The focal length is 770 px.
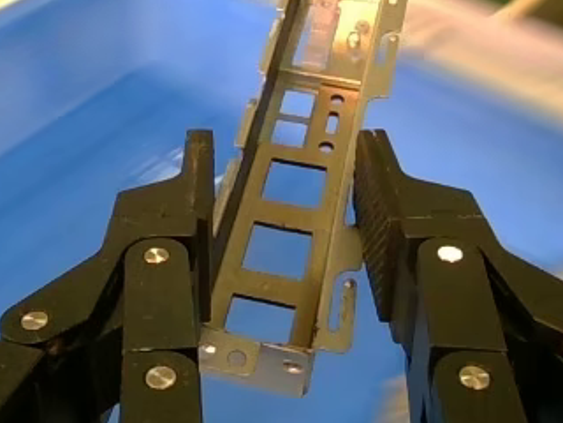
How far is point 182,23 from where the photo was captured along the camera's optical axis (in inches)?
16.94

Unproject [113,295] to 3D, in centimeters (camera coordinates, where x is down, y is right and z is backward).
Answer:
(1.3, -2.6, -11.8)

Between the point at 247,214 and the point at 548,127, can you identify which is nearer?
the point at 247,214

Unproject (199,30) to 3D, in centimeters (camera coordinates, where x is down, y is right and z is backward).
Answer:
(-10.2, -4.6, -42.5)

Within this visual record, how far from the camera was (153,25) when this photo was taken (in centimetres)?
44.5

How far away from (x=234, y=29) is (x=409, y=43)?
0.525 feet

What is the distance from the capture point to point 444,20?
51.7 cm

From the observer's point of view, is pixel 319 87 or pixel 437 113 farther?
pixel 437 113

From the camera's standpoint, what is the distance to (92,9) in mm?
417

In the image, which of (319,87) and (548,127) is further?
(548,127)

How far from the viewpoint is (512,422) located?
90mm

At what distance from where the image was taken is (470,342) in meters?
0.102

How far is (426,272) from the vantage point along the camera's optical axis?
0.118 meters

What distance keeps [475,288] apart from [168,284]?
45 millimetres

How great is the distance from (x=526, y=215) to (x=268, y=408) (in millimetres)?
149

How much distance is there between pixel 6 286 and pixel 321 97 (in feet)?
0.730

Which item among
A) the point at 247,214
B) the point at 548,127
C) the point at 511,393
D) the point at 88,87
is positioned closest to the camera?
the point at 511,393

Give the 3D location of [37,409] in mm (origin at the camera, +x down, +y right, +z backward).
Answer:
(26, -32, -100)

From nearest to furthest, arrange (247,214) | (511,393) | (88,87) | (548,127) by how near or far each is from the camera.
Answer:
(511,393)
(247,214)
(548,127)
(88,87)

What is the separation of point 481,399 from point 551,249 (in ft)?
0.941

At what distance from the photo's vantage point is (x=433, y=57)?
1.681 feet

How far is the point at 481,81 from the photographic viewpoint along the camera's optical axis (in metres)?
0.499

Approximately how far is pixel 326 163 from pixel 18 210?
0.828 feet
